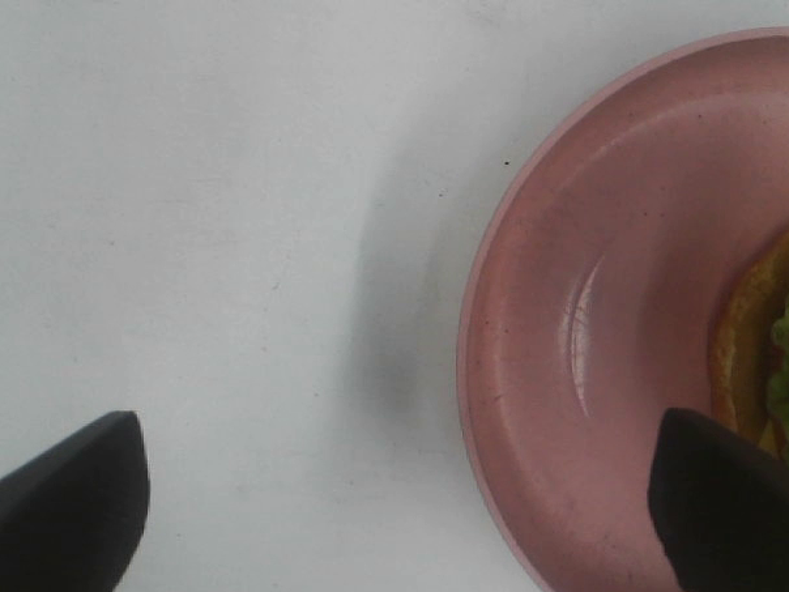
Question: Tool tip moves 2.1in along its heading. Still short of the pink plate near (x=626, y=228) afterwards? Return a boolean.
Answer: true

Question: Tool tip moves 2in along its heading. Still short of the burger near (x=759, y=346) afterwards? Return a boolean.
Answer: true

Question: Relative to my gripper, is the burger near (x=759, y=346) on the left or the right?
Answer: right

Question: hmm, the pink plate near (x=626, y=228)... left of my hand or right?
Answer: right

